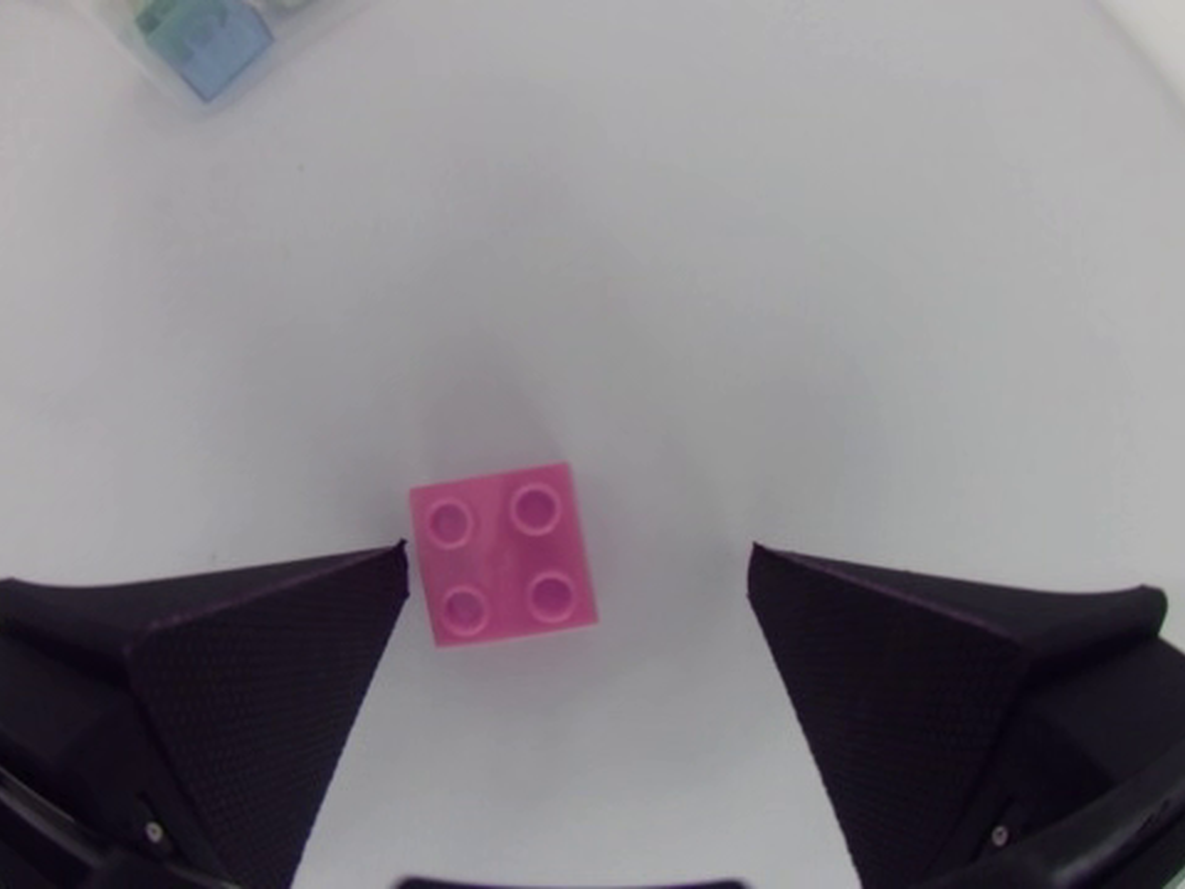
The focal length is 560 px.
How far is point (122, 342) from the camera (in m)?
0.124
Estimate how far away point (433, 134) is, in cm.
13.8
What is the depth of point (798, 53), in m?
0.150
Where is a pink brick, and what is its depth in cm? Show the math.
Pixel: (512, 556)
Edges: (421, 570), (582, 542)
Span in the image = √((582 - 421)² + (570 - 542)²) = 163 px
True span ≈ 3.1 cm
Distance from the camera = focal length × true span / span in the image = 560 × 3.1 / 163 = 10.7 cm
